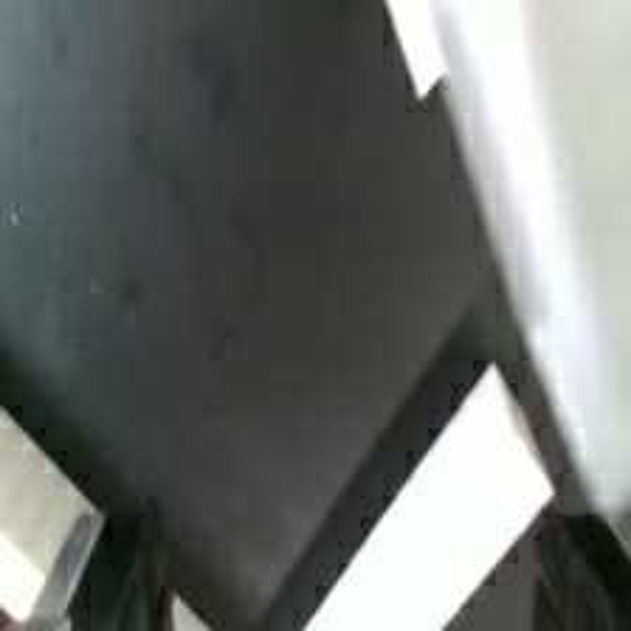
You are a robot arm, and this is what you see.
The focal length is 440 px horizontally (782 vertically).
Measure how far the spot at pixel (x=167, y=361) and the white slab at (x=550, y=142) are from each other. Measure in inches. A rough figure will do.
6in
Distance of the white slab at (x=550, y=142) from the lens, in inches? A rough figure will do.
6in
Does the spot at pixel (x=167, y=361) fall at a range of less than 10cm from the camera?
No
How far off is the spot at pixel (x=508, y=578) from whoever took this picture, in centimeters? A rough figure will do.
22cm
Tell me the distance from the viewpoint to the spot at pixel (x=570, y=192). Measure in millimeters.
167mm
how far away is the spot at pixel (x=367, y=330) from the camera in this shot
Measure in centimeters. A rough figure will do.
18cm
